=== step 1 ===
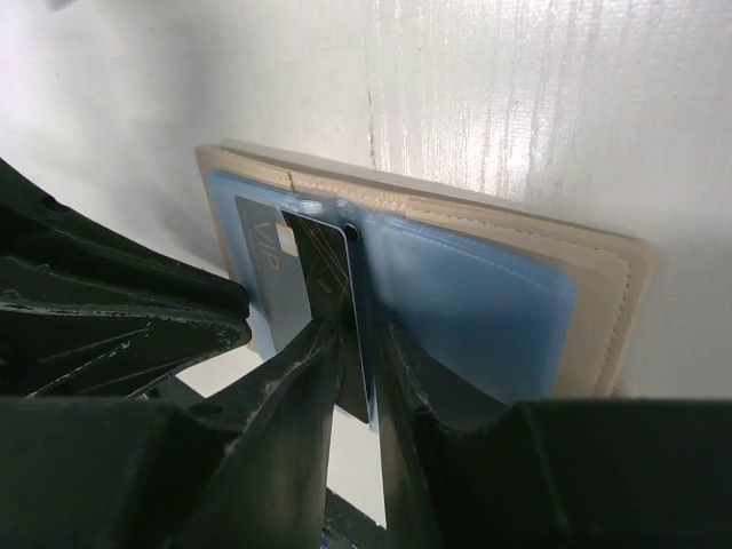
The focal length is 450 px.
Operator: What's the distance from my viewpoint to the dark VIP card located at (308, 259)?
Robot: ~15.0cm
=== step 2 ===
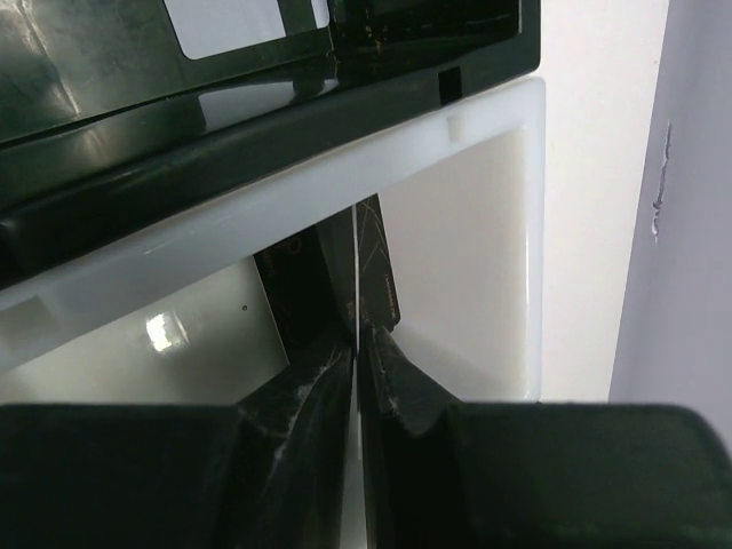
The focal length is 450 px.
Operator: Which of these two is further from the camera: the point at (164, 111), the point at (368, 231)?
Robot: the point at (368, 231)
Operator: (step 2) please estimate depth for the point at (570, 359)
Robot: ~37.6cm
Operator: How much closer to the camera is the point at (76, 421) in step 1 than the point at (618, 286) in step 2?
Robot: 36.1cm
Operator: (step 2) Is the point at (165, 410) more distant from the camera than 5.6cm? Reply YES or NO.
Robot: NO
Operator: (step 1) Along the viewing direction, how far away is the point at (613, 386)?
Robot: ~11.2cm
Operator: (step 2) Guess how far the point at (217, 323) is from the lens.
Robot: ~16.4cm
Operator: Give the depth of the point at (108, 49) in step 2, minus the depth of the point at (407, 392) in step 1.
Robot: 3.8cm
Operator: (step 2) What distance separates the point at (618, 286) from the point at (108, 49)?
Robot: ~40.7cm
